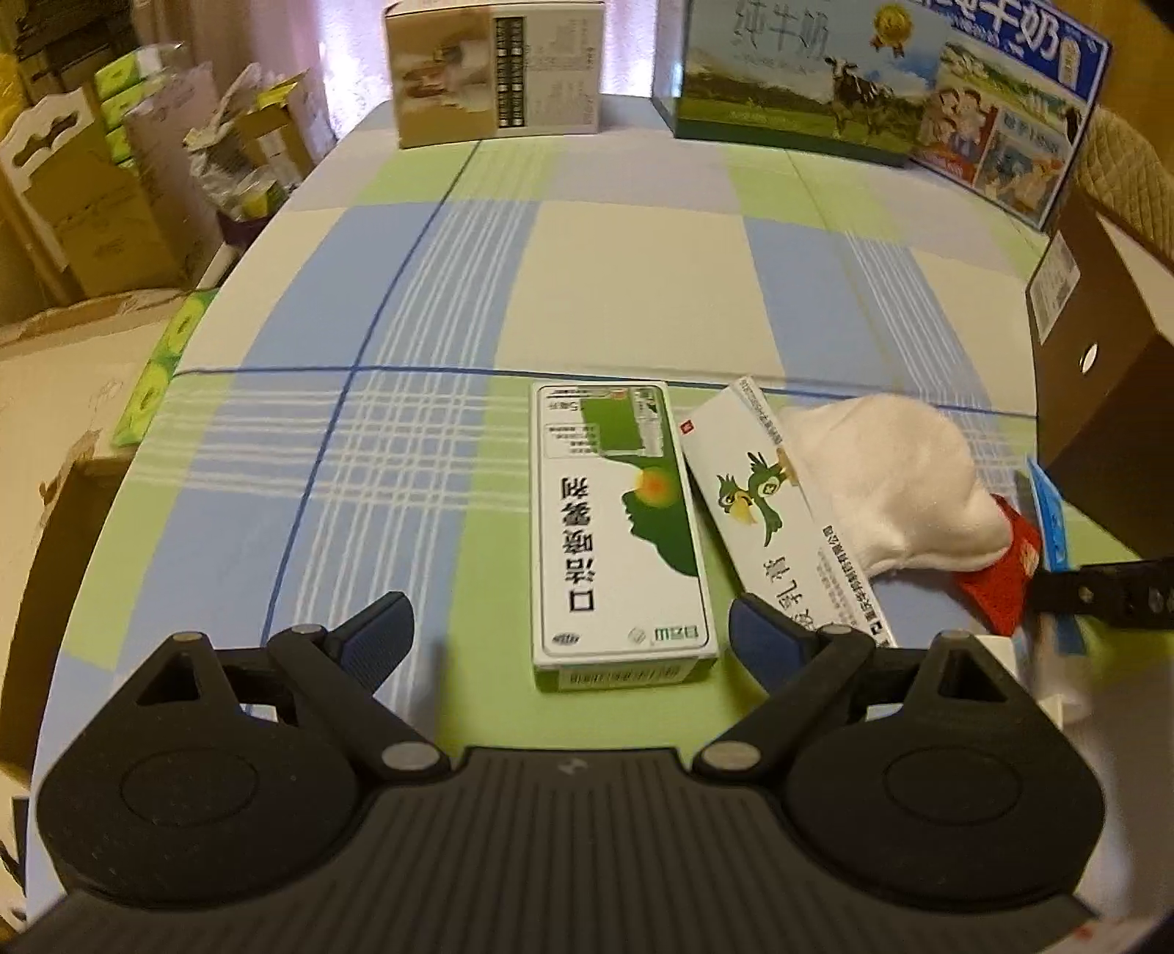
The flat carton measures 5.3 centimetres across.
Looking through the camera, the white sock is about 18.5 centimetres away.
